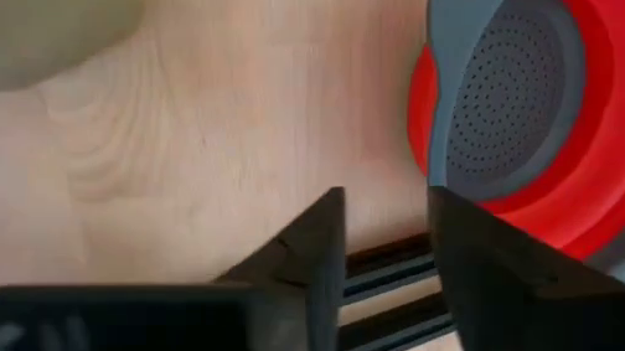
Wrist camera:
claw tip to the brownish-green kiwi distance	14.5 cm
